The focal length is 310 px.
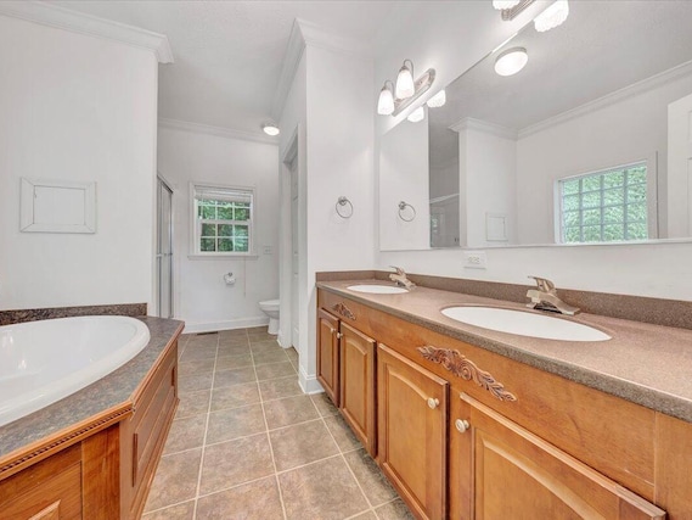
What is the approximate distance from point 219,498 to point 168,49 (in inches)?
113

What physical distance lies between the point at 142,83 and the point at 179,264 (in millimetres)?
1964

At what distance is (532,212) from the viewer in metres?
1.30

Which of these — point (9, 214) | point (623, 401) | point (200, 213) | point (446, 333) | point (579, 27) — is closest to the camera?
point (623, 401)

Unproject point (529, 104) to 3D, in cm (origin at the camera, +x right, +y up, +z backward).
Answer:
(78, 66, -131)

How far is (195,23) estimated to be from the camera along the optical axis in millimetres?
2078

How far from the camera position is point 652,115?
97cm

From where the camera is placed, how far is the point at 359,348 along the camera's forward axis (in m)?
1.48

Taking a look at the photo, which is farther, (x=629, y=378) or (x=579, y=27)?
(x=579, y=27)

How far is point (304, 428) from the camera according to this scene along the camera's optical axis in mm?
1728

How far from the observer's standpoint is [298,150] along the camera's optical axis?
2355 millimetres

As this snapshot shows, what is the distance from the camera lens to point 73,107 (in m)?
1.92

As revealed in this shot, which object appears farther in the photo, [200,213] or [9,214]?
[200,213]

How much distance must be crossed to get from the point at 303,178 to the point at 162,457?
183 centimetres

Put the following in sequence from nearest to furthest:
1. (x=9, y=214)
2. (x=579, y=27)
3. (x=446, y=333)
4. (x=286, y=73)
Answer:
(x=446, y=333), (x=579, y=27), (x=9, y=214), (x=286, y=73)

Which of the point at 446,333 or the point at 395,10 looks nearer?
the point at 446,333

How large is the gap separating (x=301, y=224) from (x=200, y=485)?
65.3 inches

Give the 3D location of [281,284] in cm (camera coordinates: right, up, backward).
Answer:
(-66, -24, -308)

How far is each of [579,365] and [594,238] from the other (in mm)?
684

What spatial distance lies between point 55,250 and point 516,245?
8.63 feet

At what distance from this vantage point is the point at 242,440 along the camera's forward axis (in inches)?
63.7

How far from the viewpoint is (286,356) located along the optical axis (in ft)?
9.18

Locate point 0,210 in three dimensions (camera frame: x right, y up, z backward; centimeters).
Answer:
(-205, 30, -179)
